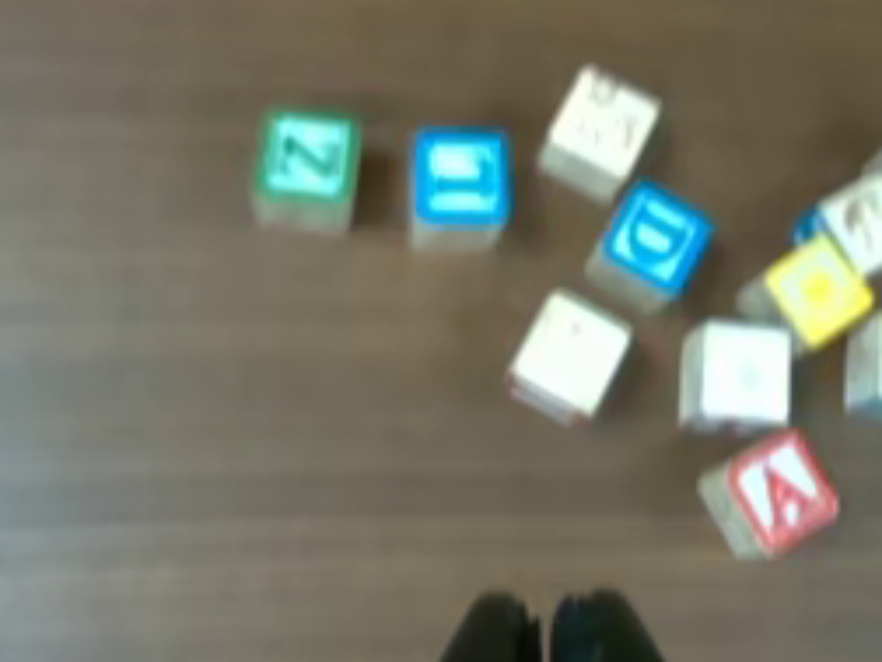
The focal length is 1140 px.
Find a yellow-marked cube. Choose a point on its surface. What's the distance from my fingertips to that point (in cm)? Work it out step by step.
Where the fingertips would meet: pixel (546, 650), depth ≈ 9.5 cm
Yellow-marked cube: pixel (810, 295), depth ≈ 38.6 cm
Ahead = object depth - fingertip depth = 38.6 - 9.5 = 29.1 cm
Right of the fingertips ≈ 8.7 cm
Down from the fingertips ≈ -1.7 cm
Distance = √(ahead² + right² + down²) = √(29.1² + 8.7² + (-1.7)²) = 30.4 cm
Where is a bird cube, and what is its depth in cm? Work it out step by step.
Pixel: (771, 495)
Edge pixels: (718, 527), (821, 469)
Size in pixels = √((821 - 718)² + (527 - 469)²) = 118 px
True size ≈ 4.0 cm
Depth = focal length · true size / size in pixels = 1140 · 4.0 / 118 = 38.6 cm
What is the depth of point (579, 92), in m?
0.394
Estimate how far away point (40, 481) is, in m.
0.360
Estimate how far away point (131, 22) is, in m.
0.411
